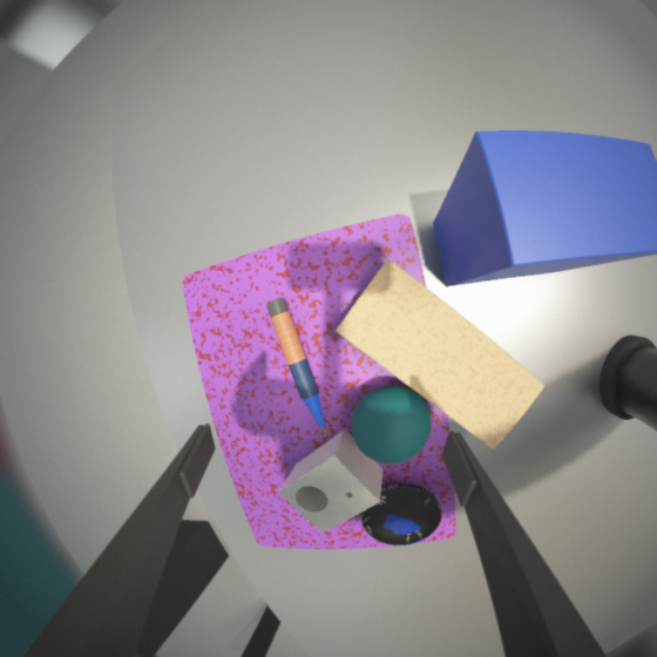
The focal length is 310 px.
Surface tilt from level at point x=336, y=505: 0°
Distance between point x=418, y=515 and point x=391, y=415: 155 mm
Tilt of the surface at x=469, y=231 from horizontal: 90°
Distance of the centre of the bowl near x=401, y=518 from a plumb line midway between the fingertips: 152 mm
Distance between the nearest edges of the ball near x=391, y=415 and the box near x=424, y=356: 4 mm
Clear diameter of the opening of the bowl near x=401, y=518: 78 mm
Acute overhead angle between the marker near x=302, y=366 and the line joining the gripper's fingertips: 68°
